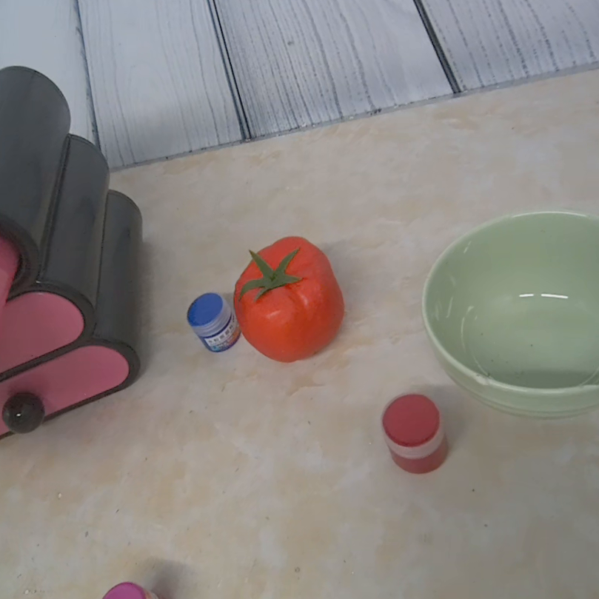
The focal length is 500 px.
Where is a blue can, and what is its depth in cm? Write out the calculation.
Location: (212, 315)
Opposite edges: (199, 297), (228, 347)
Span in the image = √((228 − 199)² + (347 − 297)²) = 58 px
Physical span ≈ 4.3 cm
Distance from the camera = focal length × physical span / span in the image = 500 × 4.3 / 58 = 37.1 cm
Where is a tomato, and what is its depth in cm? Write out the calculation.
Location: (286, 287)
Opposite edges: (265, 247), (308, 356)
Span in the image = √((308 − 265)² + (356 − 247)²) = 117 px
Physical span ≈ 7.5 cm
Distance from the camera = focal length × physical span / span in the image = 500 × 7.5 / 117 = 32.1 cm
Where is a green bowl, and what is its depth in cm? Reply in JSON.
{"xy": [553, 294], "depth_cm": 29.2}
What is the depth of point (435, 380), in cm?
31.5
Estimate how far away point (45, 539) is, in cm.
35.5
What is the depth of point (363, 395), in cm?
32.7
